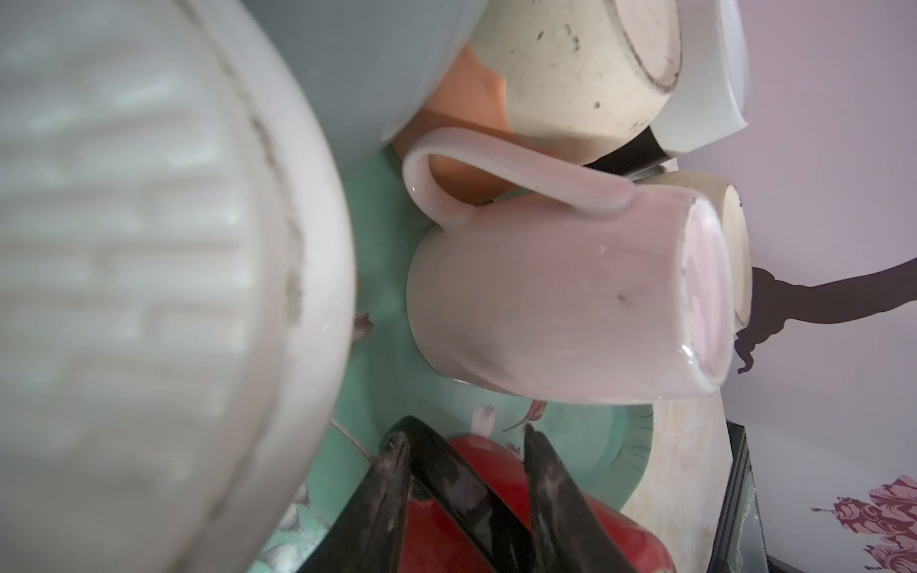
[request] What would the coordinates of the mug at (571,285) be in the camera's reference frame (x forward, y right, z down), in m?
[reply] (0.097, 0.033, 0.003)
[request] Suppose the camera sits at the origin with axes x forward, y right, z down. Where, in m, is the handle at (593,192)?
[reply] (0.095, 0.039, -0.023)
